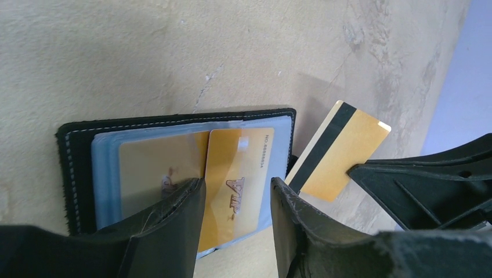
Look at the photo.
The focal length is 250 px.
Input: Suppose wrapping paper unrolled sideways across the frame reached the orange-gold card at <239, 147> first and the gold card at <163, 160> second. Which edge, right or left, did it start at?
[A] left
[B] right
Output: [B]
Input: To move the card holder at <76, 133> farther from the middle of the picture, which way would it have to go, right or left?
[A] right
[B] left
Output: [B]
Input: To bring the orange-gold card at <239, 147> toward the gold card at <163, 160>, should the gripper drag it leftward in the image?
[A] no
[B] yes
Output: [B]
